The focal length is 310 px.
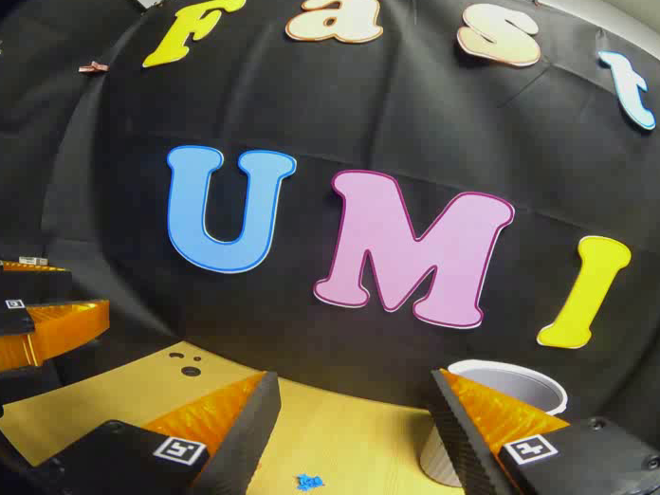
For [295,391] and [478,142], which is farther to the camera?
[295,391]

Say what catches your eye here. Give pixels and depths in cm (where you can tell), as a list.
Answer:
- cup [514,384]: 45.9 cm
- blue scrap [309,482]

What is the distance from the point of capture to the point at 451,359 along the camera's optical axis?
61.6 centimetres

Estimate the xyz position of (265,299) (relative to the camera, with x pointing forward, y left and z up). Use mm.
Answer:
(692, 152, -137)

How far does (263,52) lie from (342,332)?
78.0 centimetres

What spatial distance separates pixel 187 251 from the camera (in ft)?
2.30

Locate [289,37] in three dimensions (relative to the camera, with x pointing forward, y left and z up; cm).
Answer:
(55.3, 11.0, 56.6)

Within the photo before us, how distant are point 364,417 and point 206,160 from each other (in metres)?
0.79

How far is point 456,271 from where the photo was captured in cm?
57.1

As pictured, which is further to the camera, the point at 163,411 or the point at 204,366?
the point at 204,366

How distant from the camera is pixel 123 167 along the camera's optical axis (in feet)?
2.34

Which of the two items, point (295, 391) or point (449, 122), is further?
point (295, 391)

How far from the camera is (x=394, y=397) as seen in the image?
677 mm

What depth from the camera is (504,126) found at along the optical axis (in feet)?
1.62

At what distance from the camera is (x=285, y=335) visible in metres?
0.70

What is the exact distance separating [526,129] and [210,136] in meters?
0.71

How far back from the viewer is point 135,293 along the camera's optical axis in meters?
0.78

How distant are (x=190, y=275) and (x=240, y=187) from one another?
0.973ft
